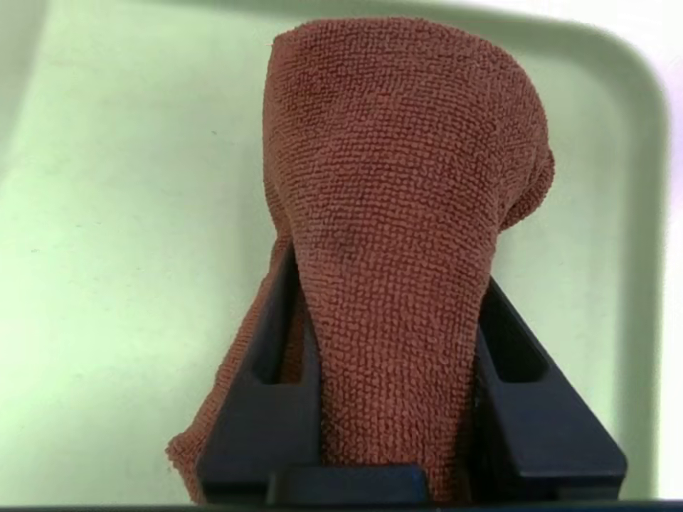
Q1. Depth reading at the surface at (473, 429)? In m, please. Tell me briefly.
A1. Maybe 0.077 m.

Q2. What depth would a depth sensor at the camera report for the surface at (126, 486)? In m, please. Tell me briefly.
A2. The surface at (126, 486) sits about 0.146 m away.

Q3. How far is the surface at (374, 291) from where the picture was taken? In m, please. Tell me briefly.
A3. 0.078 m from the camera.

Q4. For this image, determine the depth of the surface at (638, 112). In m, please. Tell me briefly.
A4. Approximately 0.172 m.

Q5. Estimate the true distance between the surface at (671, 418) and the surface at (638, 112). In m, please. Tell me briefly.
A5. Best guess: 0.111 m.

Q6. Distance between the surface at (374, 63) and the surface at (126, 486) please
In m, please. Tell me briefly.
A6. 0.146 m or so.

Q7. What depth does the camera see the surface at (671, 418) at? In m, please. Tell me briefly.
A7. 0.154 m from the camera.

